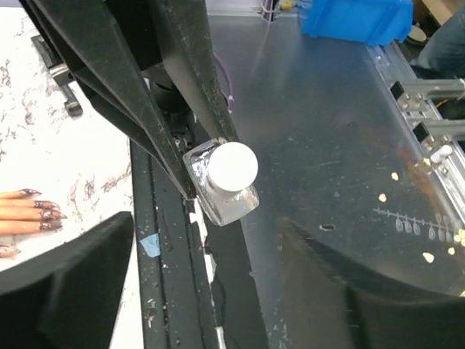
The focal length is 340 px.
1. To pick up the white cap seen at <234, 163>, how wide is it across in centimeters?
1.6
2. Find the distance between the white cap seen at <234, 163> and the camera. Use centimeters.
10.7
